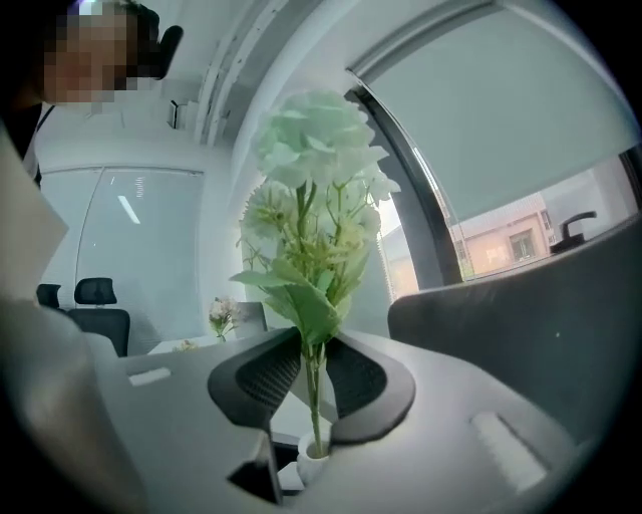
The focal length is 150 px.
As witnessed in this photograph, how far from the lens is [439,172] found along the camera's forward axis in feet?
0.81

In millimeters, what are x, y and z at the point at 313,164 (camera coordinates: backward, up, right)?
(-87, 57, -4)

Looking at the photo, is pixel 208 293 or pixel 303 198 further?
pixel 208 293

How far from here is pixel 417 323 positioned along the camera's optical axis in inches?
3.44

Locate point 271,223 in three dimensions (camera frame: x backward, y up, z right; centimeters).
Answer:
(-9.8, 2.1, -3.3)

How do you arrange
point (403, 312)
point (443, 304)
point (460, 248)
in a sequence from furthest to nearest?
point (460, 248) > point (403, 312) > point (443, 304)

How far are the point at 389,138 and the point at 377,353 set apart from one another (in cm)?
53.8

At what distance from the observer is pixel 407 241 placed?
1.157 ft

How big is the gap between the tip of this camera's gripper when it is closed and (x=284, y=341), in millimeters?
29

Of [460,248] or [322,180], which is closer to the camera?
[322,180]

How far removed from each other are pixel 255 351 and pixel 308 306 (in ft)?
0.12

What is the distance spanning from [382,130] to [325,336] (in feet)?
1.86

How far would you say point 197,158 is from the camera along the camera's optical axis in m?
1.20

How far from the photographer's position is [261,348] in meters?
0.07

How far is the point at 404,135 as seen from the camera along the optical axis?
11.57 inches

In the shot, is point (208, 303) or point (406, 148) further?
point (208, 303)

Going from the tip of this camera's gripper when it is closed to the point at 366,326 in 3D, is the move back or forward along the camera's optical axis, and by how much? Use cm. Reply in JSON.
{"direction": "forward", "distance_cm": 23.3}

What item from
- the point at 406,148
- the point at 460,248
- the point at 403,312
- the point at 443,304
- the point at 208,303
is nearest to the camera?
the point at 443,304

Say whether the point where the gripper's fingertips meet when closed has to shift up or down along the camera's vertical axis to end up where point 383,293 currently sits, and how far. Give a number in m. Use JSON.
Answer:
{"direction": "down", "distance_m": 0.032}

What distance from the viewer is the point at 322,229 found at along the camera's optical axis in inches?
3.84

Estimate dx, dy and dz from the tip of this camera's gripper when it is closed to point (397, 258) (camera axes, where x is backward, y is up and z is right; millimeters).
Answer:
(-257, 43, 207)

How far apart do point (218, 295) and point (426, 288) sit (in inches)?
53.78

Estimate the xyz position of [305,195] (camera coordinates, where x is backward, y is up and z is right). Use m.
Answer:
(-0.095, 0.039, -0.009)

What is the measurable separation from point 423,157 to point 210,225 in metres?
1.53

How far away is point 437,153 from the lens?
0.24 meters

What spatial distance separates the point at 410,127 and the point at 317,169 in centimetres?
39.2

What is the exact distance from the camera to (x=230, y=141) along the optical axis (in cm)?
147.2
